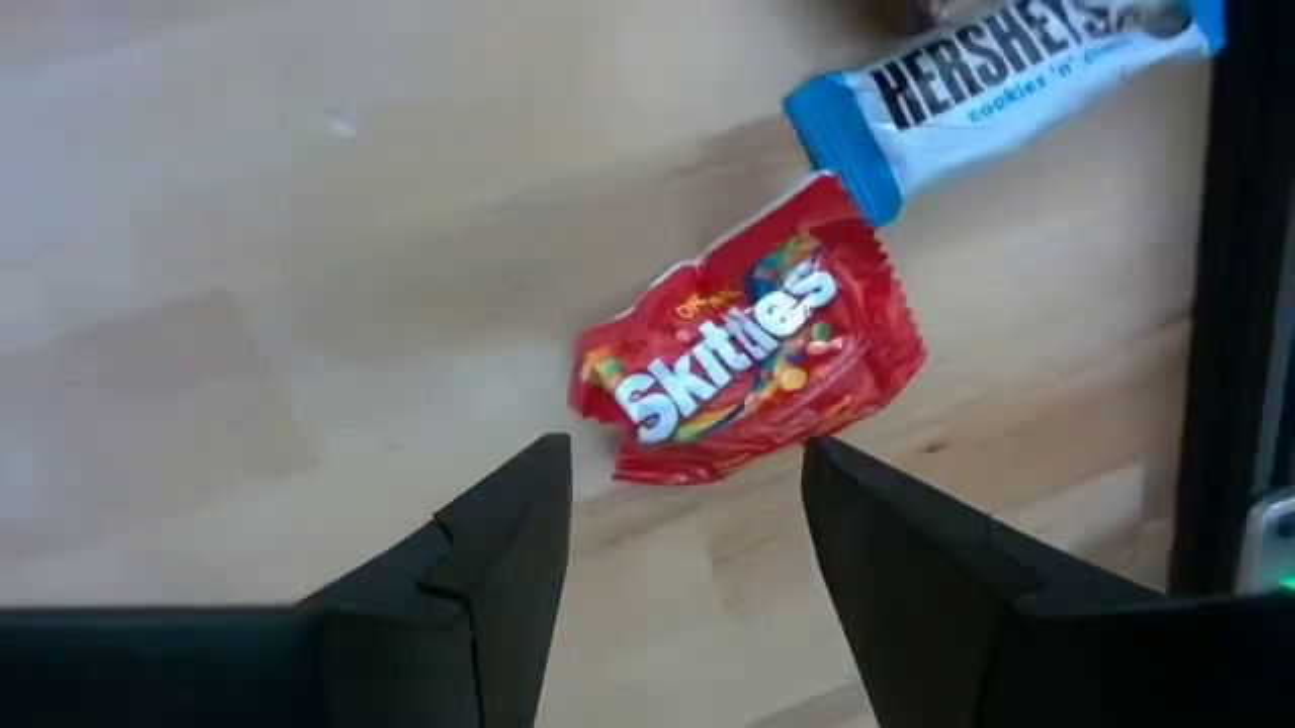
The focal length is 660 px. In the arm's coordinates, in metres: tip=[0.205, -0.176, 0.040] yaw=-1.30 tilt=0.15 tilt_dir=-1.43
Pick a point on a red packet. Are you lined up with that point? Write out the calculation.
Red packet: pixel (761, 350)
Going straight down, the gripper lands at: (678, 405)
Error right in the image ≈ 0.019 m
Error up in the image ≈ 0.008 m
Image right, in the arm's axes = (cos(yaw), sin(yaw)) = (cos(-1.30), sin(-1.30)) = (0.267, -0.964)
Image up, in the arm's axes = (-sin(yaw), cos(yaw)) = (0.964, 0.267)
Move = error right × image right + error up × image up = 0.019 × (0.267, -0.964) + 0.008 × (0.964, 0.267) = (0.013, -0.016) m
Goal = tip + move = (0.205, -0.176) + (0.013, -0.016) = (0.218, -0.192) m
Length of the move = √(0.013² + (-0.016)²) = 0.021 m
Lined up (within 0.02 m)? 0.021 ≥ 0.02, so no
